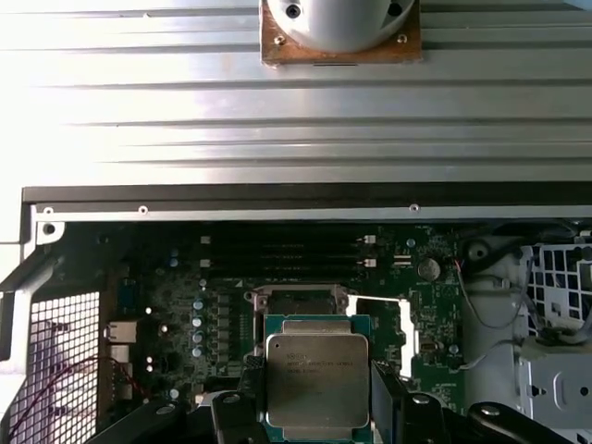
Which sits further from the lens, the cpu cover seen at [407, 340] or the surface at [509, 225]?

The surface at [509, 225].

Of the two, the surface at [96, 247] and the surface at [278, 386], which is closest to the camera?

The surface at [278, 386].

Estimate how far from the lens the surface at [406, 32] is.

35.9 cm.

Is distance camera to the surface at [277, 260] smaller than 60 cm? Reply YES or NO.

YES.

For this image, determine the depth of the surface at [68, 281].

23.6 cm.

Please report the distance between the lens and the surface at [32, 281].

20.1 cm.

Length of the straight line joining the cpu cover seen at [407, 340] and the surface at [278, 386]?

16.1 cm.

